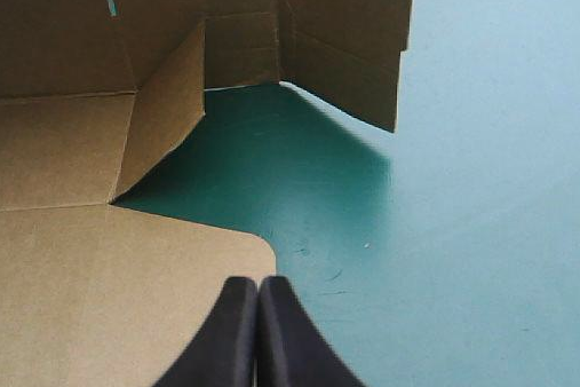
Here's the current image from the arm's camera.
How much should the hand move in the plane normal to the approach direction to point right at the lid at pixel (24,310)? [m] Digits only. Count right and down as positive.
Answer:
[-0.114, 0.093]
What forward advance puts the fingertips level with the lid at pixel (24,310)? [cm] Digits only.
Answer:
13.6
